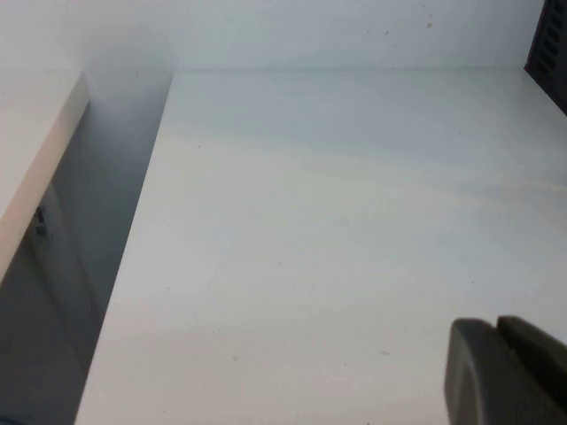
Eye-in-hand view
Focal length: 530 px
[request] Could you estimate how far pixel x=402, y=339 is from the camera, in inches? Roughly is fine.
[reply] Approximately 12 inches.
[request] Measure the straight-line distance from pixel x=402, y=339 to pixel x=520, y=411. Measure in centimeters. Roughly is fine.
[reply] Approximately 24 centimeters.
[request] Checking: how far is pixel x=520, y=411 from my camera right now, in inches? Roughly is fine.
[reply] Approximately 3 inches.
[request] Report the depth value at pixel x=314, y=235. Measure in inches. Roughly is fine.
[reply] Approximately 15 inches.
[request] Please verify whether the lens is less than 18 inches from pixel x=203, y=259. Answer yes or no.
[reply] Yes.
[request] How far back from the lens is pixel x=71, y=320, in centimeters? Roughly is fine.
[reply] Approximately 72 centimeters.
